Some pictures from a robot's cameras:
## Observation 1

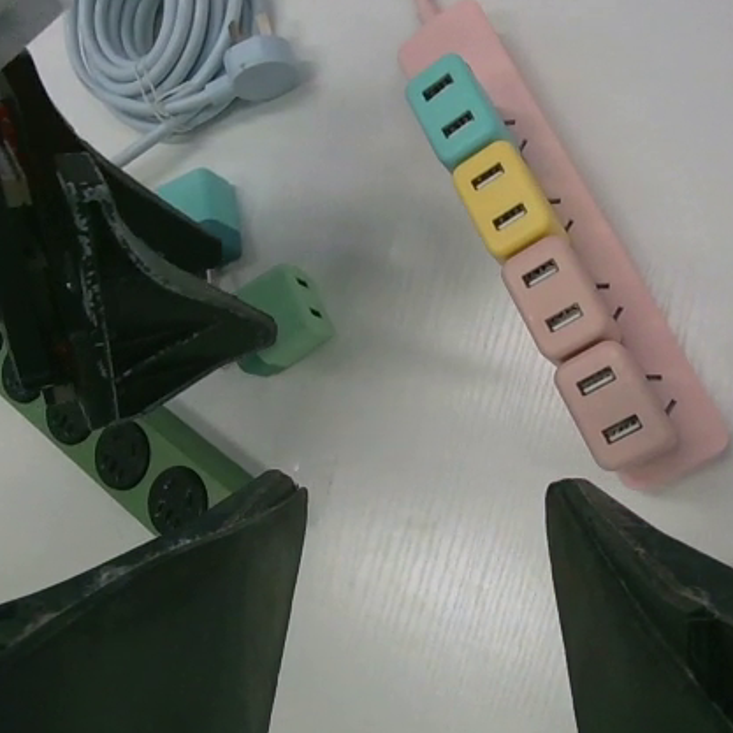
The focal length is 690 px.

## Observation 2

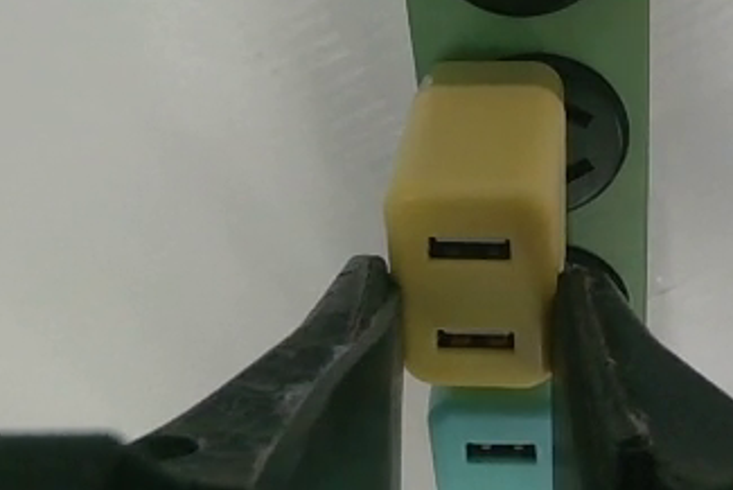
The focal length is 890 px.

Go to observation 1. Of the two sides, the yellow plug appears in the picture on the right.
